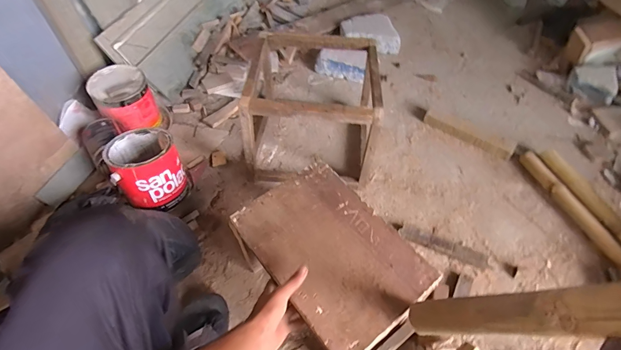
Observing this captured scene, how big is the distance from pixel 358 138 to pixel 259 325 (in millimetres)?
667

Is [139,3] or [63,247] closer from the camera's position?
[63,247]

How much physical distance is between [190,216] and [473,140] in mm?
842

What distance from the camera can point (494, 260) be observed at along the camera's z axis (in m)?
0.807

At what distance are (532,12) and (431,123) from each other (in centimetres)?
84.7

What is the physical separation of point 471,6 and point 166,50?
1.342 metres

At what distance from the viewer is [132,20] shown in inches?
41.96

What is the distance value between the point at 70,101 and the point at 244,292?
2.543 ft

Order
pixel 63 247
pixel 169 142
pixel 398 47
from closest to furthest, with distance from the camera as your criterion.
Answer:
pixel 63 247 → pixel 169 142 → pixel 398 47

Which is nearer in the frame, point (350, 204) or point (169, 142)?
point (350, 204)

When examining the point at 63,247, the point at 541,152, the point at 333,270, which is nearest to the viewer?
the point at 63,247

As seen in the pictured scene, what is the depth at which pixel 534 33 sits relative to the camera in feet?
4.473

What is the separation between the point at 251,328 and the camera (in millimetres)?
467

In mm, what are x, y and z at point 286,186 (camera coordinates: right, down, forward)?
(-47, 23, 670)

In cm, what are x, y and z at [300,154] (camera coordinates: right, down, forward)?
(-3.0, -5.9, 100.6)

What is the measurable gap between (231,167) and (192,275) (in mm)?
316

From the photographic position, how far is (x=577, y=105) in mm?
1135

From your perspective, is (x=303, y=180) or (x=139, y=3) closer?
(x=303, y=180)

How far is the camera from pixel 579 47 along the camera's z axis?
1.179m

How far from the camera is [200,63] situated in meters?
1.198

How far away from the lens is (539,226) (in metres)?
0.866

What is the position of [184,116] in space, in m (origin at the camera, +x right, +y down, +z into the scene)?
(-0.400, -0.186, 1.087)

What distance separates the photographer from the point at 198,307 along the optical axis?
72.0 centimetres
